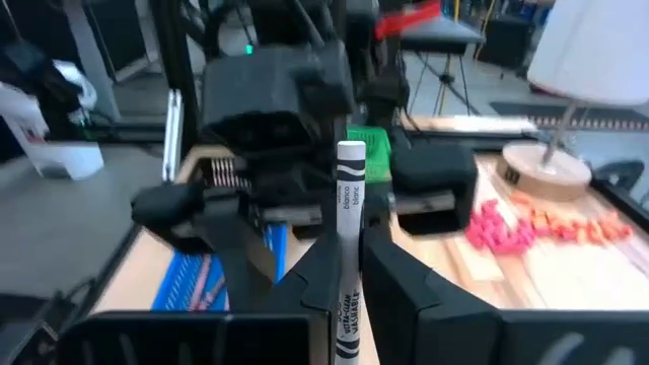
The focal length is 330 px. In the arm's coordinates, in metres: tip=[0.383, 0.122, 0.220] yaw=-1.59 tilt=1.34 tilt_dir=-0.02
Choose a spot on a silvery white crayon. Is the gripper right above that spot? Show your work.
Silvery white crayon: pixel (350, 219)
Where the gripper would land: (355, 240)
Error right in the image ≈ -0.003 m
Error up in the image ≈ -0.002 m
Image right, in the arm's axes = (cos(yaw), sin(yaw)) = (cos(-1.59), sin(-1.59)) = (-0.019, -1.000)
Image up, in the arm's axes = (-sin(yaw), cos(yaw)) = (1.000, -0.019)
Move = error right * image right + error up * image up = -0.003 * (-0.019, -1.000) + (-0.002) * (1.000, -0.019) = (-0.002, 0.003) m
Goal = tip + move = (0.383, 0.122) + (-0.002, 0.003) = (0.381, 0.125) m
Length of the move = sqrt((-0.002)^2 + 0.003^2) = 0.004 m
Lined up (within 0.02 m)? 0.004 < 0.02, so yes
